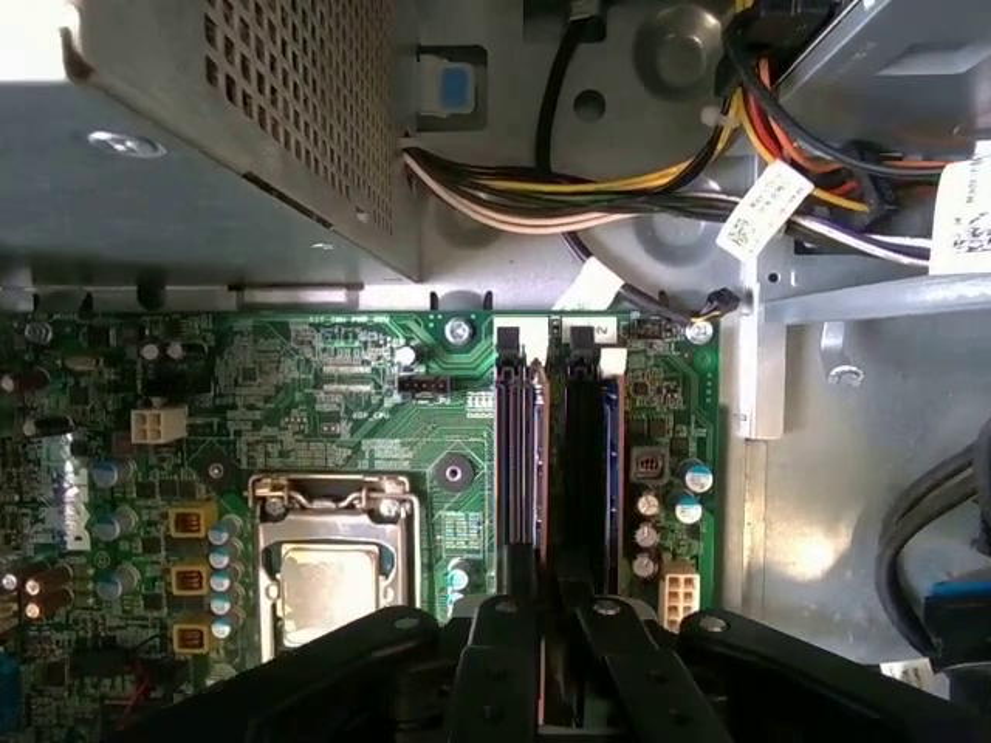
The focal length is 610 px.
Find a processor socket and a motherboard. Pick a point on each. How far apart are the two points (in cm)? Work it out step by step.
Processor socket: at (338, 534), depth ~ 18.6 cm
Motherboard: at (228, 486), depth ~ 19.1 cm
Difference in the image plane ~ 3.8 cm
Depth difference = 19.1 - 18.6 = 0.5 cm
Total distance = sqrt(difference in the image plane**2 + depth difference**2) = sqrt(3.8**2 + 0.5**2) = 3.8 cm
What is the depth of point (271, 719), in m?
0.08
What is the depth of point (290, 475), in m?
0.19
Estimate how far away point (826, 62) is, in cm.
12.2
